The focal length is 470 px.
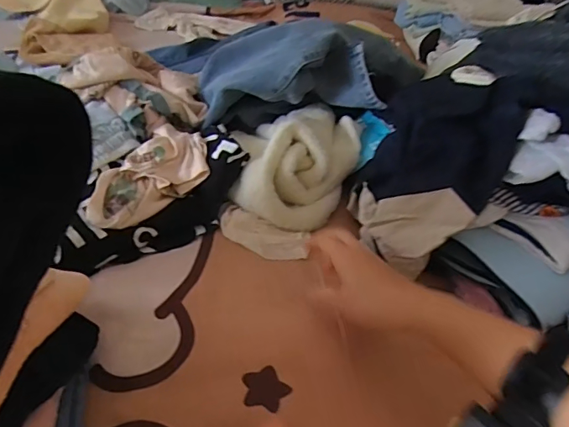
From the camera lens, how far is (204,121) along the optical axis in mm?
690

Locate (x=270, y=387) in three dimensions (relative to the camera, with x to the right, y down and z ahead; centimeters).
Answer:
(-1.2, 15.5, 41.7)

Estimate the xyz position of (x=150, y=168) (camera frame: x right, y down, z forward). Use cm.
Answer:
(-16.6, -5.6, 58.0)

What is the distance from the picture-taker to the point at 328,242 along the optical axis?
0.47 metres

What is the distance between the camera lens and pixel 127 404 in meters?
0.40

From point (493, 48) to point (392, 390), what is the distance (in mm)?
491

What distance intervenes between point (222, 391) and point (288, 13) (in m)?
1.24

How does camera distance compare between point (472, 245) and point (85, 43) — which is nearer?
point (472, 245)

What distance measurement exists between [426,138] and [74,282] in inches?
15.72

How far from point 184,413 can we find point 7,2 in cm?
128.4

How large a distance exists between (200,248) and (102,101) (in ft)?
0.88

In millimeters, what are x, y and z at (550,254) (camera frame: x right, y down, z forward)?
(288, 44, 507)

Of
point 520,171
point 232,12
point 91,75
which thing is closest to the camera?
point 520,171

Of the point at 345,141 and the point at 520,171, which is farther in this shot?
the point at 345,141

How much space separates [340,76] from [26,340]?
0.57 metres

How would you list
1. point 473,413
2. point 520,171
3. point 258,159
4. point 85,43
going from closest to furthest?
point 473,413 < point 520,171 < point 258,159 < point 85,43

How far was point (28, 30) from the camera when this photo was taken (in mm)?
1018

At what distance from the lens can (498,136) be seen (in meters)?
0.53

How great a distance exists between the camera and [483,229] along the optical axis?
551 mm

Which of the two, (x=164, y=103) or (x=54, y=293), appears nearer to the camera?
(x=54, y=293)

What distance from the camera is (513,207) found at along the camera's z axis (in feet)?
1.73

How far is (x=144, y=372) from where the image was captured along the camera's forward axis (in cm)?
42.0

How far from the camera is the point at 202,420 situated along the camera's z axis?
1.273 feet
